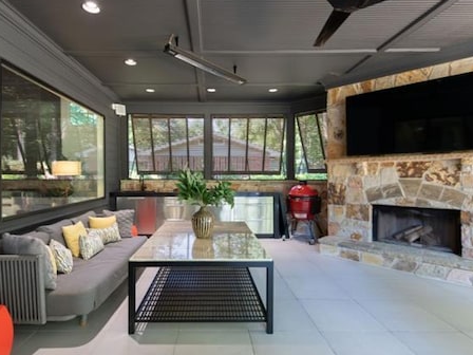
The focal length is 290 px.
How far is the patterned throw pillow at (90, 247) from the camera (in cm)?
328.4
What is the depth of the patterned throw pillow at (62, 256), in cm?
272.7
